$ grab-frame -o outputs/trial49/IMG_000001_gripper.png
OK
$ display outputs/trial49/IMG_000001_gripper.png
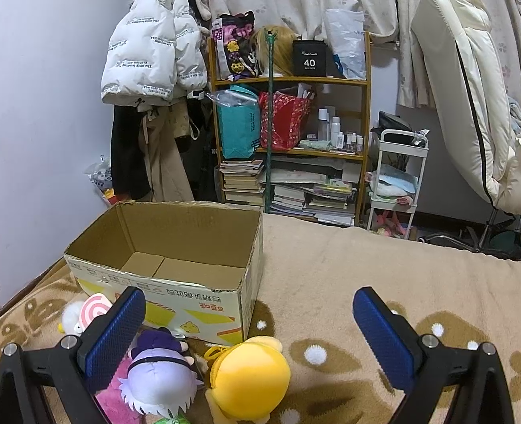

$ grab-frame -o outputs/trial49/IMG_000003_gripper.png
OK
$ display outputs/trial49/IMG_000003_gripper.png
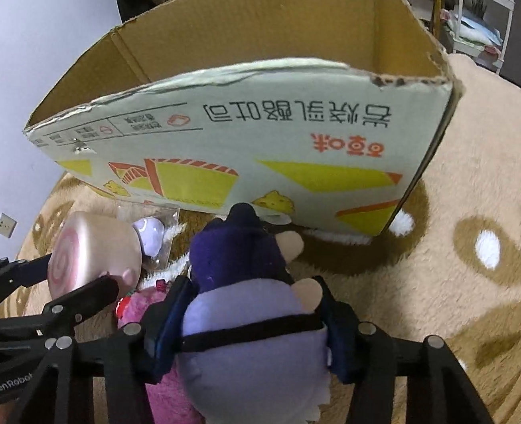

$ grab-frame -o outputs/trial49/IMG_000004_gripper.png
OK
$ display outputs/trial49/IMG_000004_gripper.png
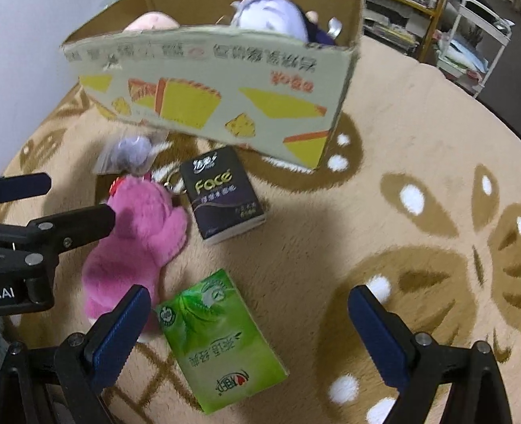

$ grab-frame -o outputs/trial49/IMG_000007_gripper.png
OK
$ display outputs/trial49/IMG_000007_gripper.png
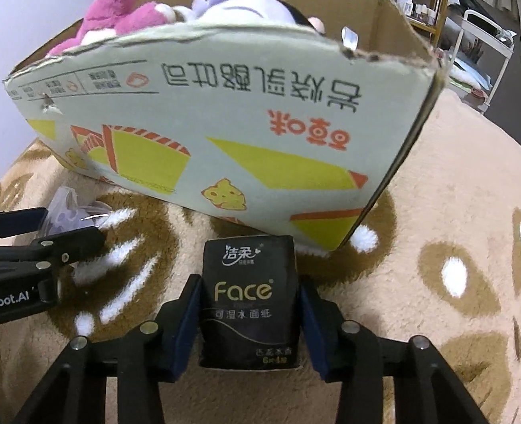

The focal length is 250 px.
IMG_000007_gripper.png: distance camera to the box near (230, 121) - 68mm
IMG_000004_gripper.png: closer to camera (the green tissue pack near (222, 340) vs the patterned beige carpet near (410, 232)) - The green tissue pack
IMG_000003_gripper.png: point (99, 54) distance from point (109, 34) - 26mm
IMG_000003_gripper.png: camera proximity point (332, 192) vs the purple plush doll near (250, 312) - The purple plush doll near (250, 312)
